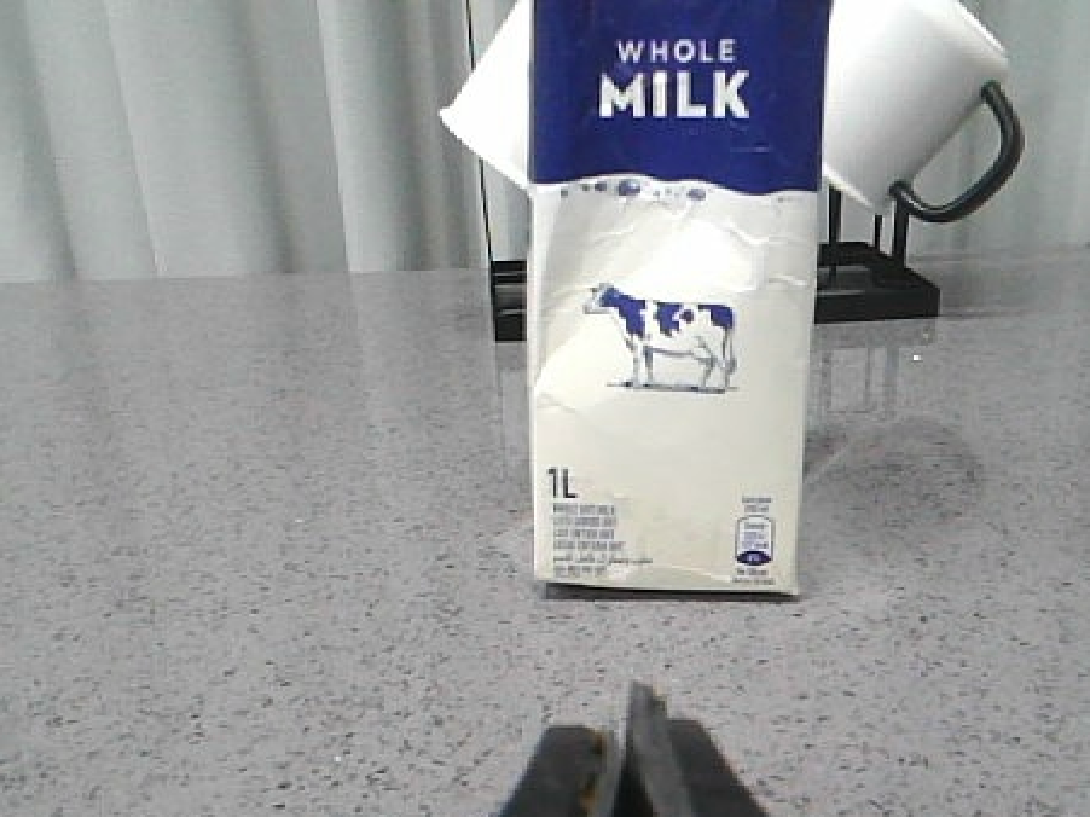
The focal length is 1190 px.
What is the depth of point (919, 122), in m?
0.54
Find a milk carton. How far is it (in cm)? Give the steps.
Position in the image: (675, 146)
Opposite edges: (530, 291), (812, 296)
Apparent span = sqrt((812 - 530)^2 + (296 - 291)^2) = 282 px
Physical span: about 7.0 cm
Depth = focal length * physical span / apparent span = 1190 * 7.0 / 282 = 29.5 cm
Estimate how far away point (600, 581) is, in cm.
32.8
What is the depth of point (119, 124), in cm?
70.6
